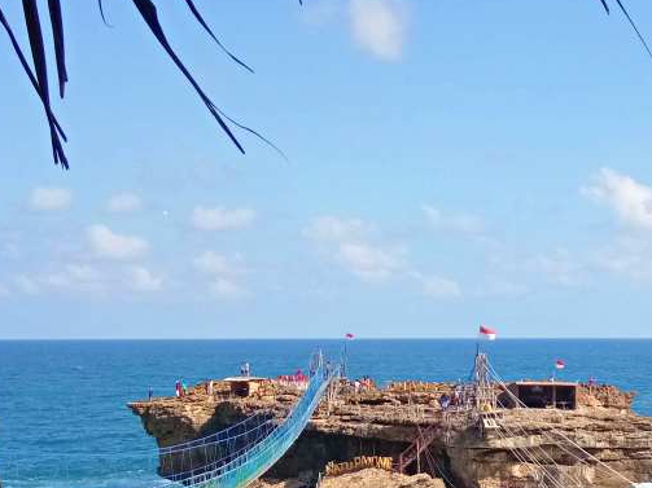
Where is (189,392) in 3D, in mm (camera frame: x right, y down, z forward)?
(-4814, 5489, 38519)

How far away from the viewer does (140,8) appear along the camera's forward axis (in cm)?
294

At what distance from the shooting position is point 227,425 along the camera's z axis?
112ft

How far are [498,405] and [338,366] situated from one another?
636 centimetres

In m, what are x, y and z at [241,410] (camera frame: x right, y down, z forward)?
(-2.61, 5.40, 33.52)

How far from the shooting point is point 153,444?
67968mm

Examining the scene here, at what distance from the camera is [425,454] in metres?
28.9

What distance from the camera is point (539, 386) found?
31511mm

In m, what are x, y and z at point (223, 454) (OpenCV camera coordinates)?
(-3.12, 6.66, 32.77)

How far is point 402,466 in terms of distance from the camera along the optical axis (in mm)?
28448

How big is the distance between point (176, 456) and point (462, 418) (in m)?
11.6

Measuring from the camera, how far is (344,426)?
2986 centimetres

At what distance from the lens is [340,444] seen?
30.5 meters

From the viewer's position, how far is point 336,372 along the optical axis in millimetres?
33436

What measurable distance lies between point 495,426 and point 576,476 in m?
2.92
